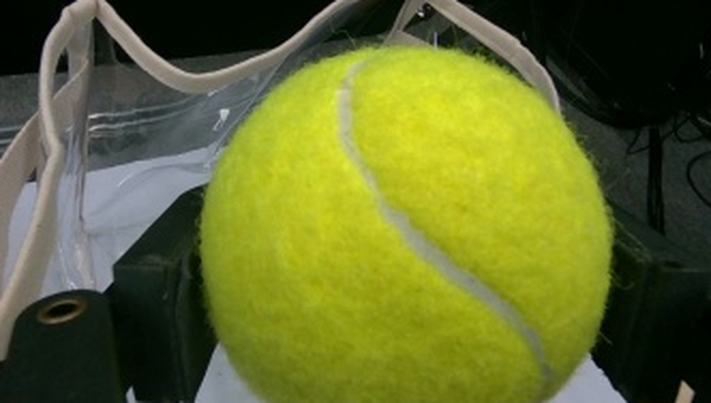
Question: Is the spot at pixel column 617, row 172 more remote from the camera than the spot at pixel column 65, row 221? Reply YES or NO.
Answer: YES.

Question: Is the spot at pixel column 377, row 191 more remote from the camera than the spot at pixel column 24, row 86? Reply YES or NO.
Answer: NO.

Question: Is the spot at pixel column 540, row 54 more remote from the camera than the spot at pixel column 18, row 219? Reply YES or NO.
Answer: YES.

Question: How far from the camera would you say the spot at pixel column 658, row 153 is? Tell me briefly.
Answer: The spot at pixel column 658, row 153 sits about 1.44 m away.

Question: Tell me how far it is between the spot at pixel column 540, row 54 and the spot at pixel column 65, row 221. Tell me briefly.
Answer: Roughly 1.33 m in a straight line.

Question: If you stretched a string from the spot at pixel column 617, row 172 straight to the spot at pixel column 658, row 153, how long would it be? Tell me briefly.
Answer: My estimate is 0.18 m.

